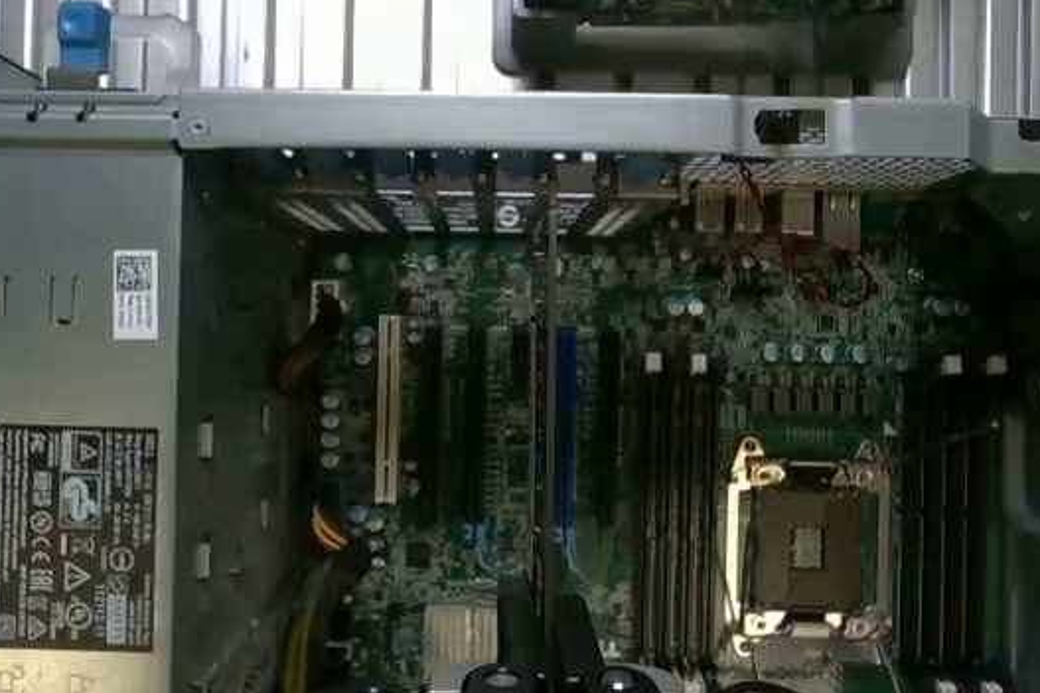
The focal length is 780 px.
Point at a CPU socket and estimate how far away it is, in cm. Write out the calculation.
Position in the image: (808, 522)
Edges: (805, 636), (809, 460)
Apparent size = √((809 - 805)² + (636 - 460)²) = 176 px
Actual size ≈ 8.1 cm
Distance from the camera = focal length × actual size / apparent size = 780 × 8.1 / 176 = 35.9 cm
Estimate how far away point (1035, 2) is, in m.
0.389
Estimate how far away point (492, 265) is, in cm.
37.0
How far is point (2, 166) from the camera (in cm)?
22.2
